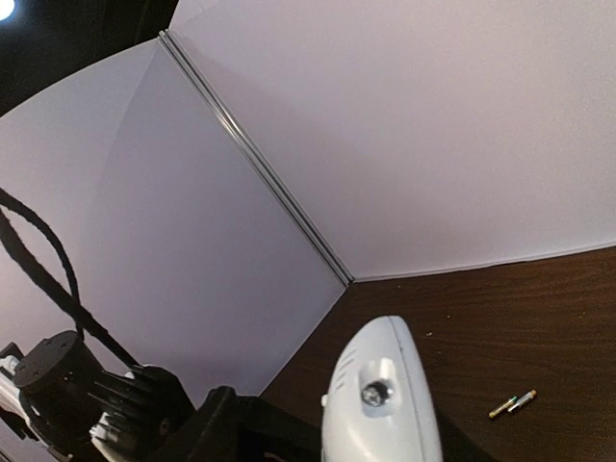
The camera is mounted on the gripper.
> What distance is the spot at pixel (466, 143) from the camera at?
0.520 meters from the camera.
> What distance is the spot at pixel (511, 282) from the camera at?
0.515 meters from the camera.
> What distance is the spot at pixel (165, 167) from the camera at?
0.753 meters from the camera.
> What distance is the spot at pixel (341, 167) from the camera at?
0.753 meters from the camera.
